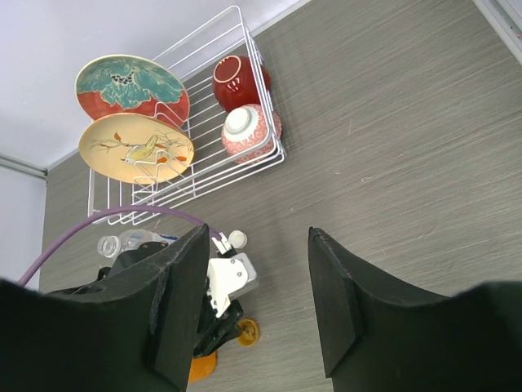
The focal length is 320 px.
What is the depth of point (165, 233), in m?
0.66
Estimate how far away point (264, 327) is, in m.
0.50
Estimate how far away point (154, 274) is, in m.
0.09
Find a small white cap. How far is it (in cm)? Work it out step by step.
Location: (238, 238)
Edge pixels: (231, 232), (245, 246)
Apparent size = √((245 - 231)² + (246 - 232)²) = 20 px
Real size ≈ 3.5 cm
Depth = focal length × real size / apparent size = 320 × 3.5 / 20 = 56.0 cm
